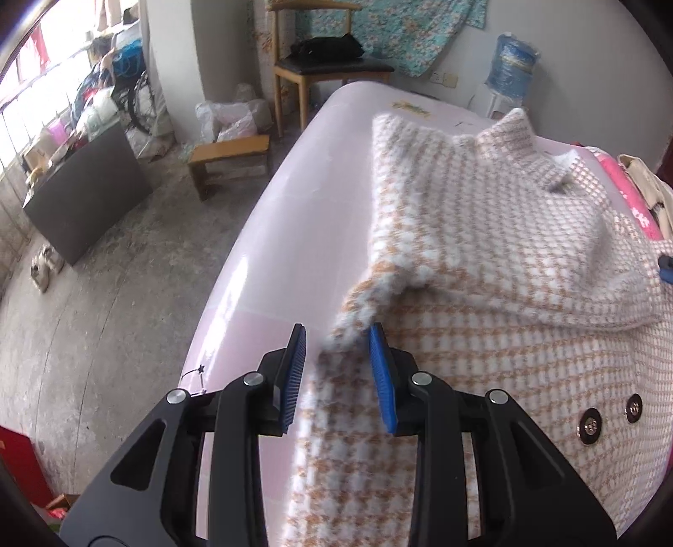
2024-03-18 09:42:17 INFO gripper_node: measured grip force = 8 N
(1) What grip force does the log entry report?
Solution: The log entry reports a grip force of 8 N.
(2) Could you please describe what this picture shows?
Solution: A gripper is positioned over a checked garment lying on a smooth, pale pink surface, with a cluttered room containing household items in the background.
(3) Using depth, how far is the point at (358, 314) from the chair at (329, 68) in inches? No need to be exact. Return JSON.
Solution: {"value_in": 38}
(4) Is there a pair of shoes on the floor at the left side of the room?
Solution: Yes, a pair of shoes is on the floor at the left.
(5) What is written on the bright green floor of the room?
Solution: The floor is grey, with no visible writing.
